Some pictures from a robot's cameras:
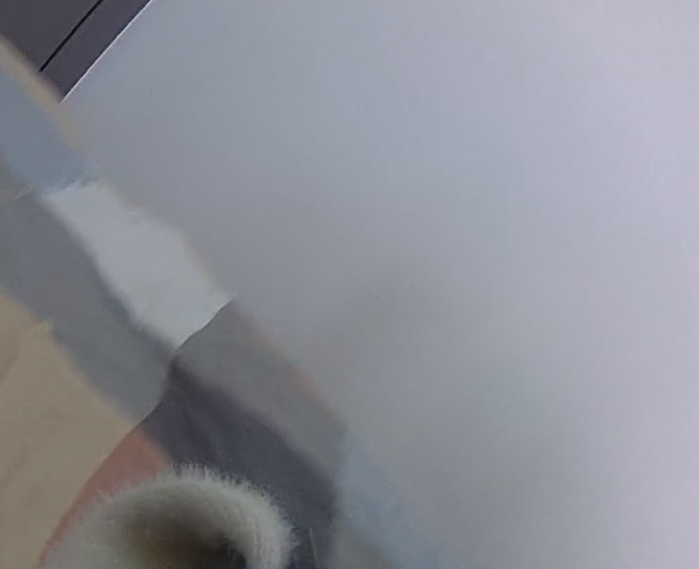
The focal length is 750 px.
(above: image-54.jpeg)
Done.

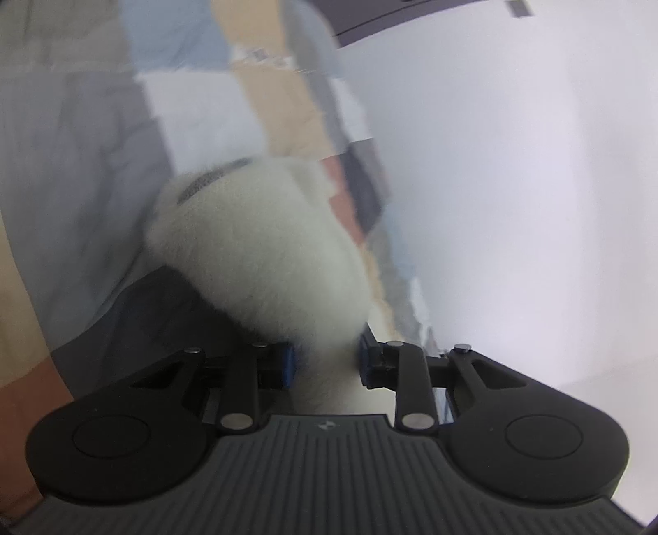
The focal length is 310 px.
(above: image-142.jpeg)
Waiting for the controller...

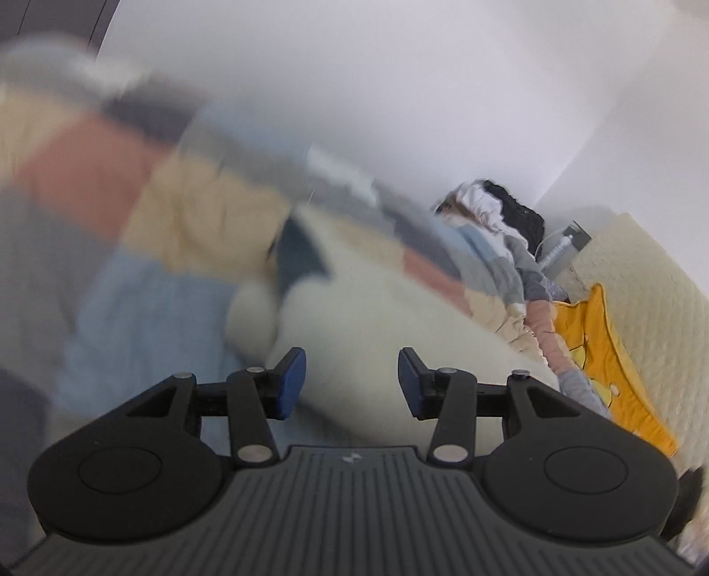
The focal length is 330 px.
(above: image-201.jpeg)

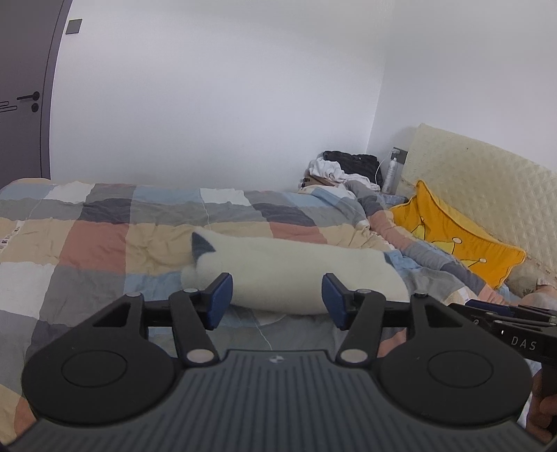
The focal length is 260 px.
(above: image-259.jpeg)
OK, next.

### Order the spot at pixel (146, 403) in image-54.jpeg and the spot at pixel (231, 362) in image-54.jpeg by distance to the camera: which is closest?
the spot at pixel (146, 403) in image-54.jpeg

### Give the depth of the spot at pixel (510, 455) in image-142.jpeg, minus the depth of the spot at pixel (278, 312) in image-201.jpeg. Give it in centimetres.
-20.4 cm

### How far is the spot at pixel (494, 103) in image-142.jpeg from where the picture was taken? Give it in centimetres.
around 97.5 cm

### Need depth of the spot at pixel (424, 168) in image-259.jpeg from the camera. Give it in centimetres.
around 122.2 cm

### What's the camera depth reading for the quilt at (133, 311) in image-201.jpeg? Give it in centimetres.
around 19.5 cm

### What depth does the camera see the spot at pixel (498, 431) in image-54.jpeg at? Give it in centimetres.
around 120.3 cm

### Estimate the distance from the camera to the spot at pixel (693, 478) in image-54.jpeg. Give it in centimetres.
around 119.2 cm

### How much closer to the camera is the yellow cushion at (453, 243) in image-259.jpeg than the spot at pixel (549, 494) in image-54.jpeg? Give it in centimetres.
37.4 cm

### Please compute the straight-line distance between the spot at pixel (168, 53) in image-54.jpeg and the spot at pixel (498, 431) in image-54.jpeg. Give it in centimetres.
around 81.0 cm

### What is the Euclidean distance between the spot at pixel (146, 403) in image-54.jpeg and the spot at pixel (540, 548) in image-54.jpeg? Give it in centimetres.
around 95.4 cm

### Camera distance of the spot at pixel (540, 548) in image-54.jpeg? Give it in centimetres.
around 123.1 cm

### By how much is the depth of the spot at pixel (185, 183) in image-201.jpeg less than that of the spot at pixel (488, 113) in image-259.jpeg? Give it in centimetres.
51.8 cm

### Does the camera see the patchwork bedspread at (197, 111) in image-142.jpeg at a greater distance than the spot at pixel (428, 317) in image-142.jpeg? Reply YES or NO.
NO

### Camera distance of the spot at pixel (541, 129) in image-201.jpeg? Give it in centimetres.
around 122.5 cm

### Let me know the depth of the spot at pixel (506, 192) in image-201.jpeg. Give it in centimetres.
around 133.8 cm

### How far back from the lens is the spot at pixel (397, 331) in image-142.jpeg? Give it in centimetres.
around 65.5 cm

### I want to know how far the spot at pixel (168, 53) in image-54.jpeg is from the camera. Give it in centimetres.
around 114.0 cm

